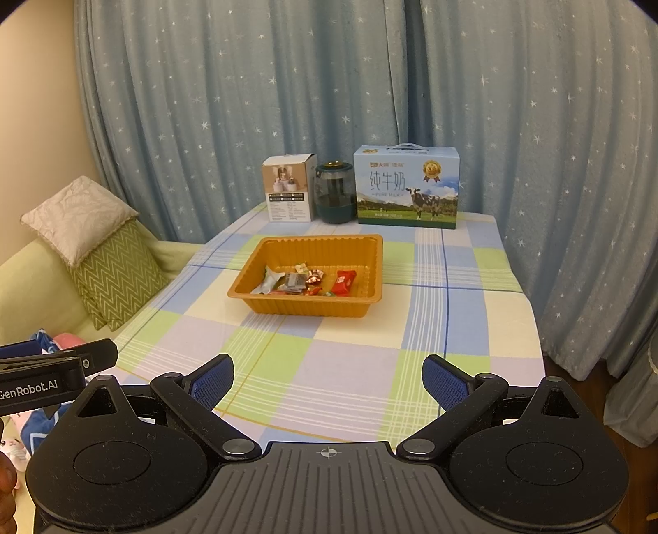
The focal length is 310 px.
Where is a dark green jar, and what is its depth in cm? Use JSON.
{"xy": [334, 186], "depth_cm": 80.5}
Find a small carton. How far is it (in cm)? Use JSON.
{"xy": [407, 184], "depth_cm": 74.3}
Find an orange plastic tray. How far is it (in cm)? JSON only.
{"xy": [332, 254], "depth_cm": 66.4}
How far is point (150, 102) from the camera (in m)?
1.01
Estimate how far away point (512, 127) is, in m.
0.71
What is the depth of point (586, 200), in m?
0.77
